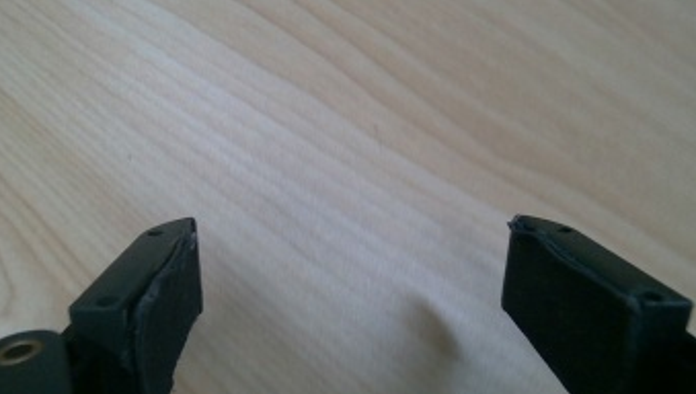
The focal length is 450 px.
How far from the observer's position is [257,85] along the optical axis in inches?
5.69

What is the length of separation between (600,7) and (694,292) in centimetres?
12.4

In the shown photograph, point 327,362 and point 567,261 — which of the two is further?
point 327,362

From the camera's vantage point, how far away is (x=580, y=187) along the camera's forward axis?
153mm

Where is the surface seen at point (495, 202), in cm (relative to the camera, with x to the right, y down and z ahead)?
(4.6, 0.2, 14.3)

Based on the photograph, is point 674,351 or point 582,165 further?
point 582,165

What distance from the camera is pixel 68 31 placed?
0.455 feet

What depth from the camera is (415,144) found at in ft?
0.48

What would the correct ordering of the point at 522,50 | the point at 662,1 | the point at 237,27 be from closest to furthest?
the point at 237,27, the point at 522,50, the point at 662,1

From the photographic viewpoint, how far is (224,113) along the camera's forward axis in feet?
0.45

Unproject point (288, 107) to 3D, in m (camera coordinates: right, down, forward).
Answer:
(-0.019, -0.029, 0.143)

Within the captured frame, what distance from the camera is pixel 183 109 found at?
0.441 ft

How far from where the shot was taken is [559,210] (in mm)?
147

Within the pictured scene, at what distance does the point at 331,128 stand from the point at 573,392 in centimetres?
9.6

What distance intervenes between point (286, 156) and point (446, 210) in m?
0.05

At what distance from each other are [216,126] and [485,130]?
0.09 meters

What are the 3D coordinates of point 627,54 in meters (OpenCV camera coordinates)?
(0.112, -0.057, 0.190)

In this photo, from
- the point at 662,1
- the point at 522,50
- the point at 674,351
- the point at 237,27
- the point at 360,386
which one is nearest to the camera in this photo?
the point at 674,351

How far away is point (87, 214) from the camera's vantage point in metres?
0.11

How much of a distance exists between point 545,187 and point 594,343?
0.08m

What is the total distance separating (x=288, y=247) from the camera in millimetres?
122

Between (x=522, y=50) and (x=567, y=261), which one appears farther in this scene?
(x=522, y=50)

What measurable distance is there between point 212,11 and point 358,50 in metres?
0.05
